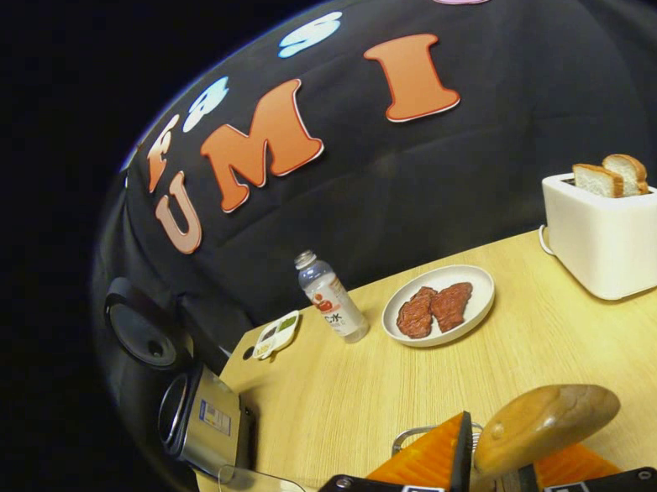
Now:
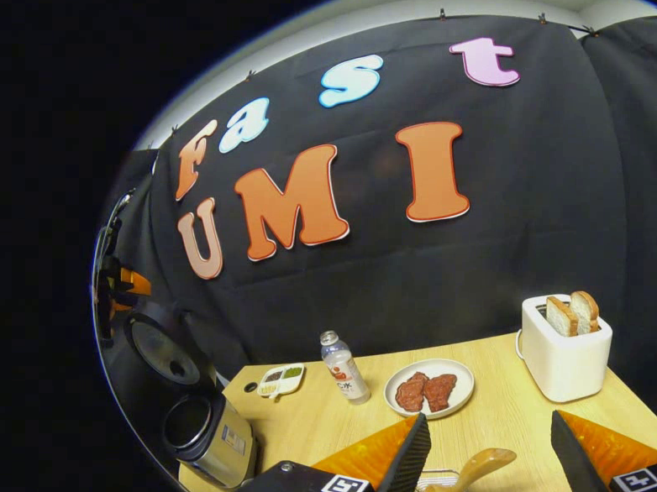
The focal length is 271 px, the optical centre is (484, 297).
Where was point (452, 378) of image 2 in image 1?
[466, 286]
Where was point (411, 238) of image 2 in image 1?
[396, 140]
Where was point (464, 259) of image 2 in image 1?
[461, 152]
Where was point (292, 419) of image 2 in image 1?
[286, 378]
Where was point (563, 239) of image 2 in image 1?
[574, 124]
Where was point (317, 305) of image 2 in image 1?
[302, 238]
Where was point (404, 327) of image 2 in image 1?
[404, 244]
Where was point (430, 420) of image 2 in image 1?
[444, 344]
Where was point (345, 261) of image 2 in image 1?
[324, 182]
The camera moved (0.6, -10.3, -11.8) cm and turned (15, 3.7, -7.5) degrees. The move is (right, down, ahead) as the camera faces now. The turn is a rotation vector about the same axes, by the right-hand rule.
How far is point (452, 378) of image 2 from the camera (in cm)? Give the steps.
In image 1: (466, 286)
Lens distortion: too large to triangulate
Depth by eye ≈ 56.7 cm
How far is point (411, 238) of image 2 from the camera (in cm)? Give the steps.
In image 1: (396, 140)
Lens distortion: too large to triangulate
Depth by eye ≈ 64.6 cm
